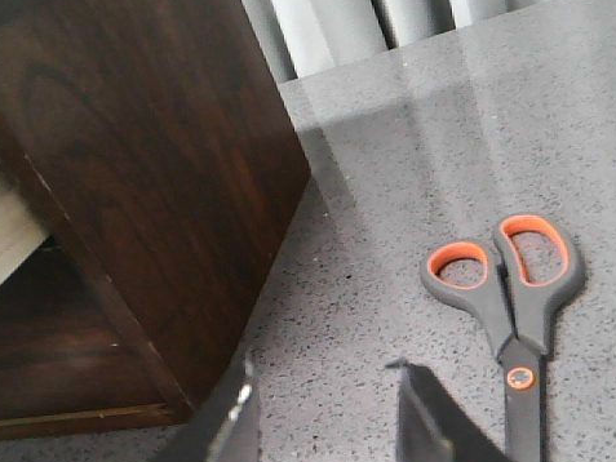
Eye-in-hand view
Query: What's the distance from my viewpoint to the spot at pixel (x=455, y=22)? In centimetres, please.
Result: Approximately 68.0 centimetres
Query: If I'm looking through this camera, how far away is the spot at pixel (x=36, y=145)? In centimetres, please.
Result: Approximately 25.1 centimetres
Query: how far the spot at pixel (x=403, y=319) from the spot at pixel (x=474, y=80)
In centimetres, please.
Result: Approximately 29.7 centimetres
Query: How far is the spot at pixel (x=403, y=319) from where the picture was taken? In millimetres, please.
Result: Approximately 325 millimetres
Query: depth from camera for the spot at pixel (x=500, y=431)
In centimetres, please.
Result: Approximately 24.9 centimetres
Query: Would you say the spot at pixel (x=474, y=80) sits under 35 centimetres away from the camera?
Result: No
